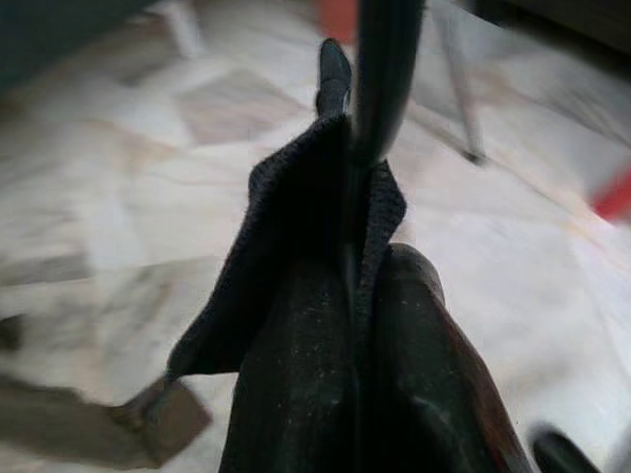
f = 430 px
Operator: If you measured from the camera, would pixel <53, 284> or the black cloth seen at <325, 332> be closer? Tell me briefly.
Robot: The black cloth seen at <325, 332>, I think.
Operator: What's the camera depth reading for pixel <522, 136>? Tell me briefly.
Robot: About 942 mm.
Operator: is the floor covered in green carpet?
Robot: no, it's pale and marble-looking
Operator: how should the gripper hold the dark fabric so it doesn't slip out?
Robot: pinch a fold of it firmly
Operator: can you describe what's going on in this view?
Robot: a dark gripper is at the bottom of the view, with a piece of black fabric right at its tips. a dark, shiny rod-like thing comes down from the top in front of the fabric. behind it all is a blurry, pale marble-look floor with a few red bits near the edges.
